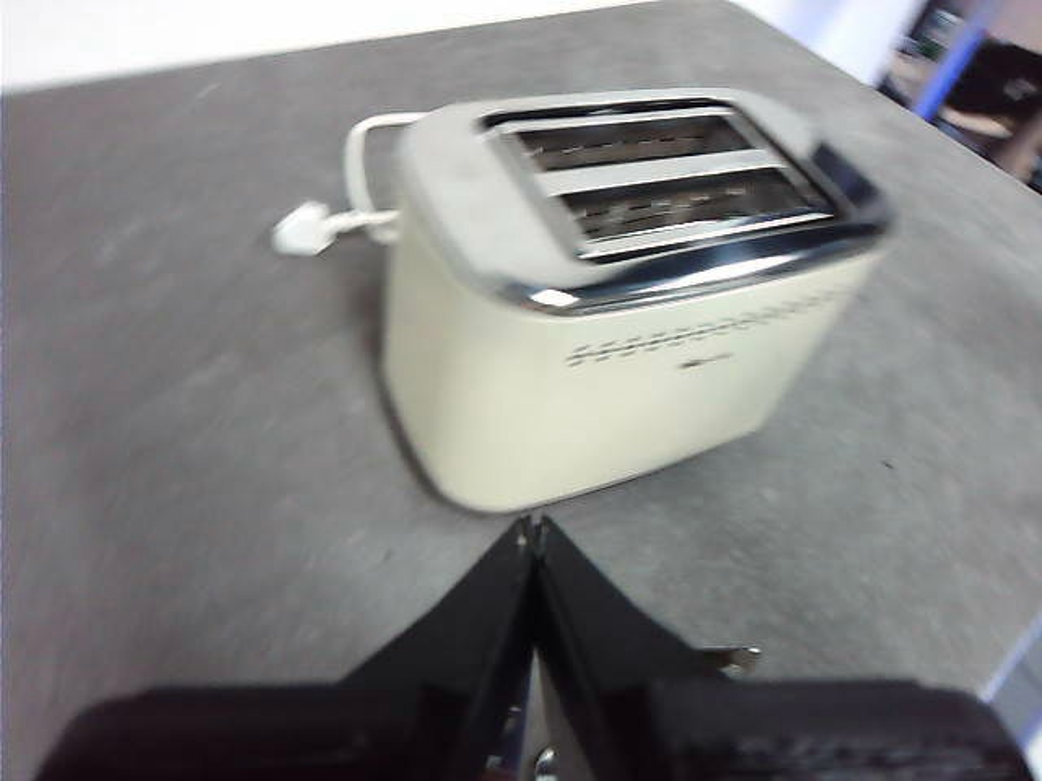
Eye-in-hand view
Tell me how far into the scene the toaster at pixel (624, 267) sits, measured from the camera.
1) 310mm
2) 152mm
1)
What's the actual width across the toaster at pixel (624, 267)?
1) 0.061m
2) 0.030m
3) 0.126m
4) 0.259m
4)
